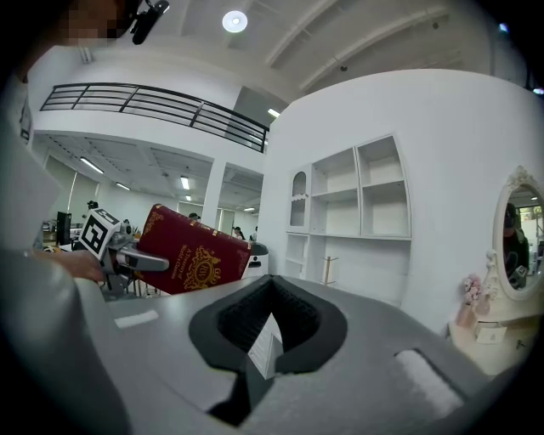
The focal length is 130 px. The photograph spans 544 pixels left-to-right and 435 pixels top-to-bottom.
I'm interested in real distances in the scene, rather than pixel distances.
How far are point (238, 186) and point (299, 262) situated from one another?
307.2cm

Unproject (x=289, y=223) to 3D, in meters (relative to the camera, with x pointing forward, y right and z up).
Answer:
(1.214, 0.154, -0.084)

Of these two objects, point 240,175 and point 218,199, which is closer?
point 218,199

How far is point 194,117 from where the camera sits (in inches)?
71.81

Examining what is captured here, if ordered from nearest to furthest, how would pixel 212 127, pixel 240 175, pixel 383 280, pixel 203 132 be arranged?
pixel 383 280
pixel 203 132
pixel 212 127
pixel 240 175

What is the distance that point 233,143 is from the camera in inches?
83.14

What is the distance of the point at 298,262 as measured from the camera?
3.416 ft

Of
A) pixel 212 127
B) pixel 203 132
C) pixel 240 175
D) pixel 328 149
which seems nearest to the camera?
pixel 328 149

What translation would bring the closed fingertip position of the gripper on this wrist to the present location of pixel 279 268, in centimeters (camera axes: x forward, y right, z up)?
(147.9, 8.4, -64.4)

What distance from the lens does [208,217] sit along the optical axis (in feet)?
6.028

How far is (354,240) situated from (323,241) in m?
0.272

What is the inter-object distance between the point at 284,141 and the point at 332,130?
96.2cm

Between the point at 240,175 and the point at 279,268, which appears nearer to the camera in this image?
the point at 279,268

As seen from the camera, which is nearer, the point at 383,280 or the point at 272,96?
the point at 383,280

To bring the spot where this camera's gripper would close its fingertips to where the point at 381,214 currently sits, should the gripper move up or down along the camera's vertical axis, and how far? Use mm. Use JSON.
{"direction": "up", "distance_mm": 57}

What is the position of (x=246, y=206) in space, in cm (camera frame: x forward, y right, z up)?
(498.5, -107.2, 35.7)

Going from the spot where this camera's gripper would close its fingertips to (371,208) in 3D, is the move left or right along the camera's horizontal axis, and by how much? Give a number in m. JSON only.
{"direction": "right", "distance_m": 0.711}

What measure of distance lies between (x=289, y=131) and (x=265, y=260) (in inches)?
79.88

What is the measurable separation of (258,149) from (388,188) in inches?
104.72

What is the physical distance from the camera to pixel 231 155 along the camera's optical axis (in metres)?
2.095

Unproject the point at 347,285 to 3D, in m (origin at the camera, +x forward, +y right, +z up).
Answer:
(0.889, 0.605, -0.581)

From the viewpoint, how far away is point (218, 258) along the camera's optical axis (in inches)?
9.52

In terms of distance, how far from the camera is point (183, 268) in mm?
212

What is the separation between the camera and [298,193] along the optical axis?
1.173 metres

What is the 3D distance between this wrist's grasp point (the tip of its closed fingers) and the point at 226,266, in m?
0.177

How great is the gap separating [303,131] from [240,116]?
167.1cm

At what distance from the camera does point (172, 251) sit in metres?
0.204
